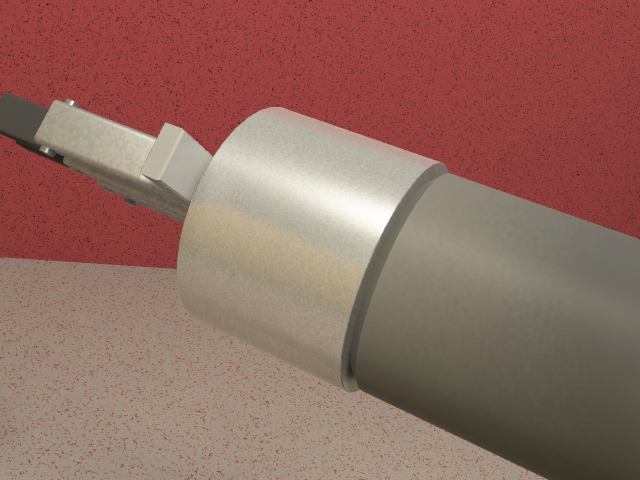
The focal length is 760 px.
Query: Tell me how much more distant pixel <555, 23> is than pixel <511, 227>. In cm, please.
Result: roughly 259.3 cm
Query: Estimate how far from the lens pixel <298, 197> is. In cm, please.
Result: roughly 18.5 cm
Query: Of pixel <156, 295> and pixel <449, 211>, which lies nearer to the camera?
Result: pixel <449, 211>
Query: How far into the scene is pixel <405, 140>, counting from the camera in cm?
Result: roughly 281.9 cm
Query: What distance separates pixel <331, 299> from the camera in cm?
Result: roughly 17.9 cm
